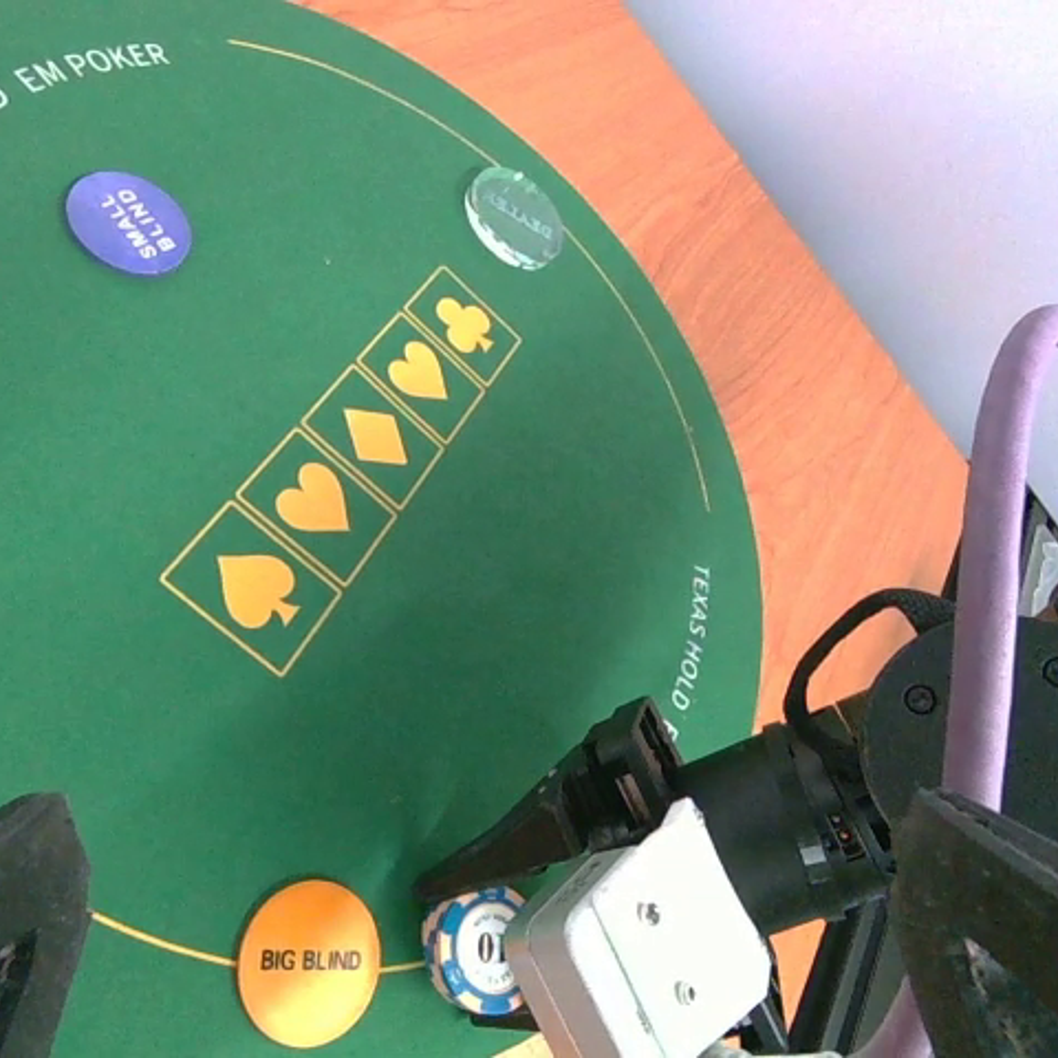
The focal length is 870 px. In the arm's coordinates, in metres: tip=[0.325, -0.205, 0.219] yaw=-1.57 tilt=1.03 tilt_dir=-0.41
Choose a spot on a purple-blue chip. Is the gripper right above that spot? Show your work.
Purple-blue chip: pixel (122, 219)
Going straight down, the gripper lands at: (98, 919)
Gap right in the picture ≈ -0.040 m, ignoring height (the point only appears right of the landing spot because of the viewpoint)
Gap up in the picture ≈ 0.249 m
Picture right, in the arm's axes = (cos(yaw), sin(yaw)) = (cos(-1.57), sin(-1.57)) = (0.001, -1.000)
Picture up, in the arm's axes = (-sin(yaw), cos(yaw)) = (1.000, 0.001)
Move = gap right × picture right + gap up × picture up = -0.040 × (0.001, -1.000) + 0.249 × (1.000, 0.001) = (0.249, 0.040) m
New position = tip + move = (0.325, -0.205) + (0.249, 0.040) = (0.574, -0.165) m
Length of the move = √(0.249² + 0.040²) = 0.252 m
Lined up (within 0.02 m)? 0.252 ≥ 0.02, so no
